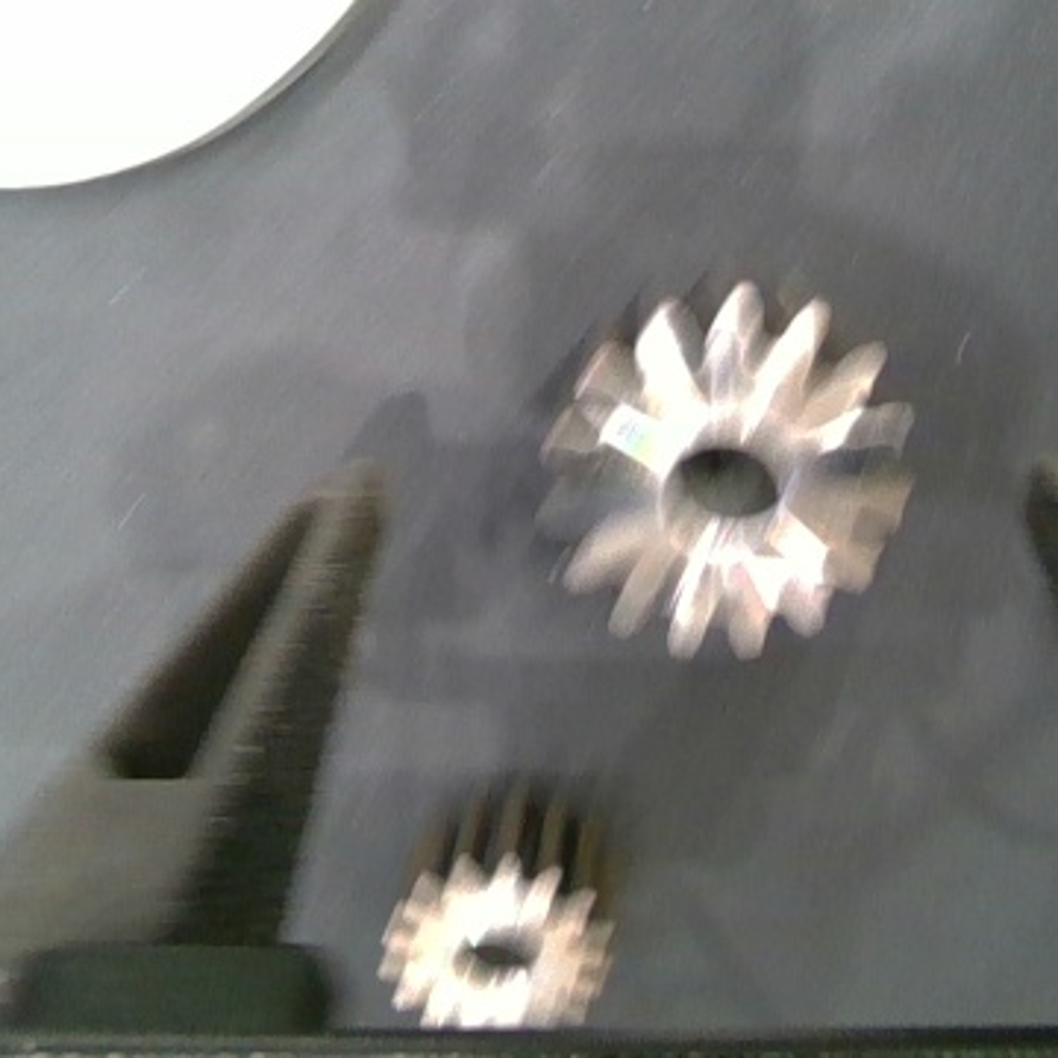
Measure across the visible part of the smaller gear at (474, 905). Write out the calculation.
Real span ≈ 3.8 cm
Edge pixels: (398, 905), (603, 905)
Span in pixels = 603 - 398 = 205 px
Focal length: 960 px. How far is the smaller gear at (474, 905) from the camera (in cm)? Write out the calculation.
Distance = focal length * real span / span in pixels = 960 * 3.8 / 205 = 17.8 cm
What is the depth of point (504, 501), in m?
0.165
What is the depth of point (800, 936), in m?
0.203
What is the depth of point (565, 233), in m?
0.146
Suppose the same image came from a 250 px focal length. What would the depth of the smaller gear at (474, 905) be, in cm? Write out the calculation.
Distance = focal length * real span / span in pixels = 250 * 3.8 / 205 = 4.6 cm
